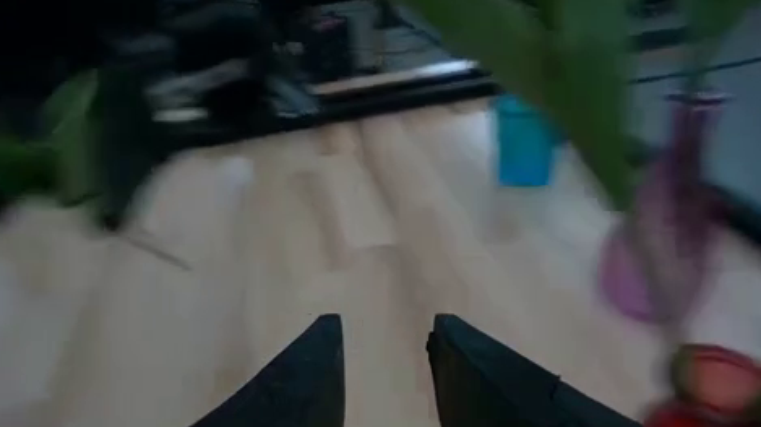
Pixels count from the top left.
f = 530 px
the green leaf seen at (72, 187) alignment move from the tool axis = 12 cm left and 0 cm up
forward gap from the fingertips along the gripper's pointing direction to the green leaf seen at (72, 187) = 11 cm
